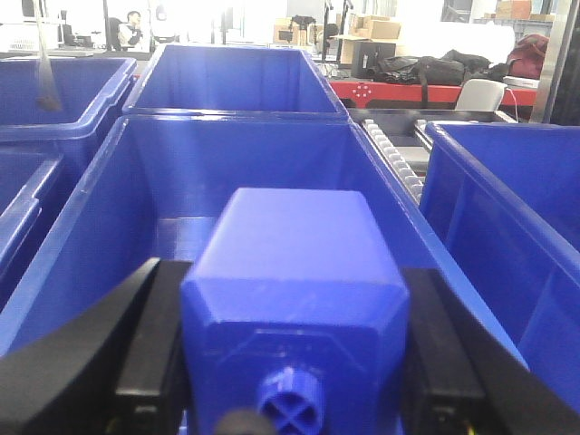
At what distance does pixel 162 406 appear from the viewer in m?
0.075

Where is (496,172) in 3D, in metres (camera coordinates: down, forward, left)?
(-0.041, 0.733, -0.354)

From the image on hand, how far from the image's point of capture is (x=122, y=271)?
564 millimetres

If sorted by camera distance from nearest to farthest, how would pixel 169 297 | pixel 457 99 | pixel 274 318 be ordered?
1. pixel 274 318
2. pixel 169 297
3. pixel 457 99

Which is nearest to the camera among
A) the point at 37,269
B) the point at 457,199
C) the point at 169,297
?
the point at 169,297

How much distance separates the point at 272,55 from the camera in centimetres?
105.5

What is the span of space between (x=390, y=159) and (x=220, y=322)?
80.0cm

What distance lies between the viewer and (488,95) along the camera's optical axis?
7.323ft

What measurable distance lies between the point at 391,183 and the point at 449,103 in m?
2.218

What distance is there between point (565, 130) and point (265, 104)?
62.8cm

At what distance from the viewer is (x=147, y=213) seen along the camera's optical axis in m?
0.685

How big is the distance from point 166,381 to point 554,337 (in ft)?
1.518

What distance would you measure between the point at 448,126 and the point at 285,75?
50.0 centimetres

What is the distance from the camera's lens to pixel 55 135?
0.536 meters

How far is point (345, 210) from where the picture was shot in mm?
116

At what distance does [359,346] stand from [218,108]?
41.43 inches

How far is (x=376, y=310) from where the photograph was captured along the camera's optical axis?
77mm

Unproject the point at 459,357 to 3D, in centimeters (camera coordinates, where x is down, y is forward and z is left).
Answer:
(2.9, 8.3, -3.3)

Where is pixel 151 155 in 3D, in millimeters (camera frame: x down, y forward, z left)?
(-63, 663, 188)

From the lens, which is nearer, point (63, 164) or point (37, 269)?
point (37, 269)

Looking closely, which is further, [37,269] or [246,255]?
[37,269]

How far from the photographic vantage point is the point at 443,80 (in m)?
2.508
